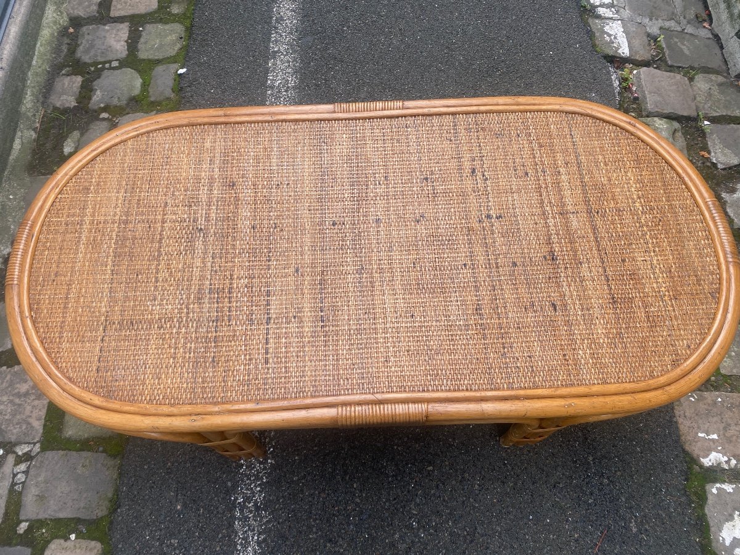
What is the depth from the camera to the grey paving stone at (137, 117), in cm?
251.8
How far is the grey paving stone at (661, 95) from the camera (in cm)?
260.2
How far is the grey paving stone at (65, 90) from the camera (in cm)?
261.5
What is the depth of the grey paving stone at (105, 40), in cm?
272.3
